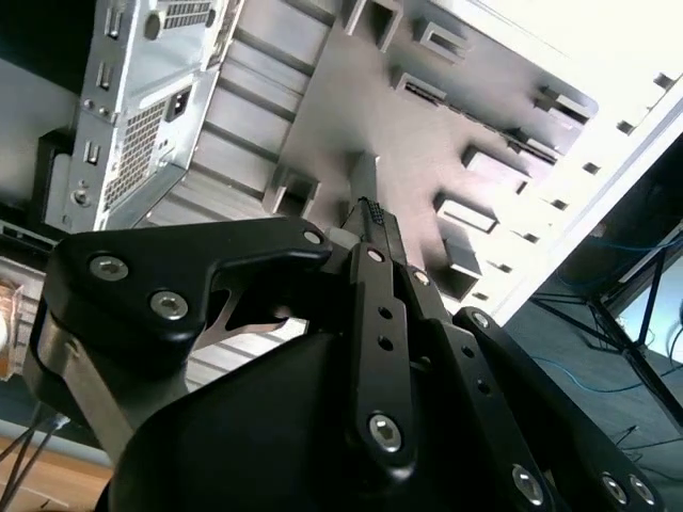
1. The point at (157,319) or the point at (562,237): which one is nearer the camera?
point at (157,319)
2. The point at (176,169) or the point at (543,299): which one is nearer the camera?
point at (176,169)
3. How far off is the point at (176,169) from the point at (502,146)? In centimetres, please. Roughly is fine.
28
